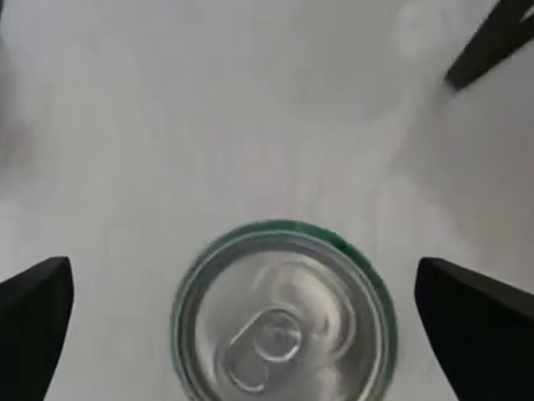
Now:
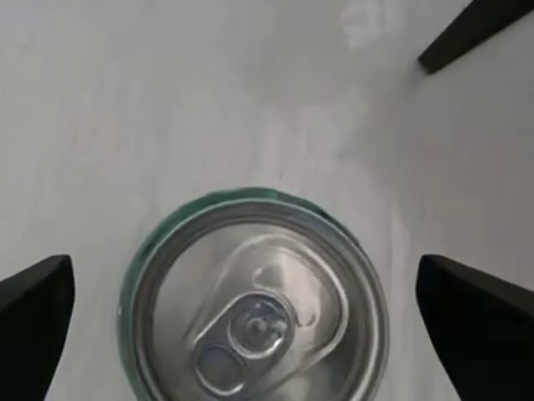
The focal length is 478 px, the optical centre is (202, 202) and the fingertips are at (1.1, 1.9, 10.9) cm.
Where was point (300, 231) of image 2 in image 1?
[313, 256]
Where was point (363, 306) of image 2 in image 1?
[368, 317]
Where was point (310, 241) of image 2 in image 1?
[322, 265]
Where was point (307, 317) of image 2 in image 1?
[319, 327]
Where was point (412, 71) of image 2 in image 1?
[442, 87]
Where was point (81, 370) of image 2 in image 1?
[144, 377]
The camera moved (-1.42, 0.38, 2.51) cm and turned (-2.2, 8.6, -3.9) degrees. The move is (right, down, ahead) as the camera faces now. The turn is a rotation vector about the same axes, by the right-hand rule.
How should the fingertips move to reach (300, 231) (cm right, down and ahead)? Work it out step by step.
In image 1: (313, 256)
Lens distortion: small
Without the rotation = (313, 256) rotated by (2.2, -8.6, 3.9) degrees = (236, 241)
Shift in x = 236 - 300 = -64 px
Pixels from centre = 236 - 202 = 34 px
Depth = (focal length × move right - pixels from centre × move ahead) / shift = (478 × (-1.42) - 34 × 2.51) / (-64) = (-678.76 - 85.34) / (-64) = -764.1 / (-64) = 11.9 cm
Right of the camera = (x - centre x) × depth / focal length = (300 - 202) × 11.9 / 478 = 2.4 cm
Down from the camera = (y - centre y) × depth / focal length = (231 - 202) × 11.9 / 478 = 0.7 cm
Offset = (right, down, depth) - fingertips = (2.4, 0.7, 11.9) - (1.1, 1.9, 10.9) = (1.3, -1.2, 1.0) cm
Is that point where the fingertips would close? maybe
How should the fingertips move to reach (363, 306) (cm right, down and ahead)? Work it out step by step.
In image 1: (368, 317)
Lens distortion: small
Without the rotation = (368, 317) rotated by (2.2, -8.6, 3.9) degrees = (283, 302)
Shift in x = 283 - 363 = -80 px
Pixels from centre = 283 - 202 = 81 px
Depth = (focal length × move right - pixels from centre × move ahead) / shift = (478 × (-1.42) - 81 × 2.51) / (-80) = (-678.76 - 203.31) / (-80) = -882.07 / (-80) = 11.0 cm
Right of the camera = (x - centre x) × depth / focal length = (363 - 202) × 11.0 / 478 = 3.7 cm
Down from the camera = (y - centre y) × depth / focal length = (306 - 202) × 11.0 / 478 = 2.4 cm
Offset = (right, down, depth) - fingertips = (3.7, 2.4, 11.0) - (1.1, 1.9, 10.9) = (2.6, 0.5, 0.1) cm
Is that point where the fingertips would close? maybe
